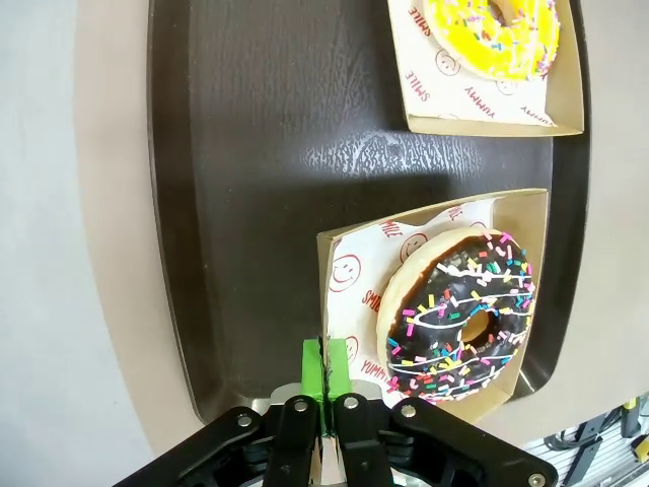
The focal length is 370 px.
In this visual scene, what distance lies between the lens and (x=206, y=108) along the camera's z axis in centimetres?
20.4

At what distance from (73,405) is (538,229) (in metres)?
0.389

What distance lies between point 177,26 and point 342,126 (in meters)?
0.121

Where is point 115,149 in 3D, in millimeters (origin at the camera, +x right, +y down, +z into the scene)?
(-137, -65, 208)

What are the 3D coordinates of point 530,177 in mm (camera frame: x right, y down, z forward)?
(149, -51, 231)

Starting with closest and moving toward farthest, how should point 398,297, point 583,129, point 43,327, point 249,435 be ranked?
point 249,435 < point 398,297 < point 583,129 < point 43,327

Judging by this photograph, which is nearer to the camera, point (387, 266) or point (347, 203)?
point (387, 266)

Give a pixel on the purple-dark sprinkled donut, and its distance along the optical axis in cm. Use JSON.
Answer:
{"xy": [461, 307], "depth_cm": 15.3}

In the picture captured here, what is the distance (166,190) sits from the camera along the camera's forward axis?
201 mm

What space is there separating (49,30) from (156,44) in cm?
11.3

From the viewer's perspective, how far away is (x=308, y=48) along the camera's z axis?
19.9cm

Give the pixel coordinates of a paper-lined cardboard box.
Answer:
(350,266)

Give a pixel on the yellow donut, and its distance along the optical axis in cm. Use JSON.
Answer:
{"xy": [492, 28], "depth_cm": 16.7}

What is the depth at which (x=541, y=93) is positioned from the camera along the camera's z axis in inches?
8.24

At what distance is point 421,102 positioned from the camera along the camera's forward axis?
20.5 centimetres

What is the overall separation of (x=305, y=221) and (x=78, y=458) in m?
0.349

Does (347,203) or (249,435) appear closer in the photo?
(249,435)

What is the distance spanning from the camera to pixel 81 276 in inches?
9.04

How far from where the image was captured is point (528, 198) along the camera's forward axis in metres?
0.171

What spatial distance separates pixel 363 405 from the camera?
0.096 meters
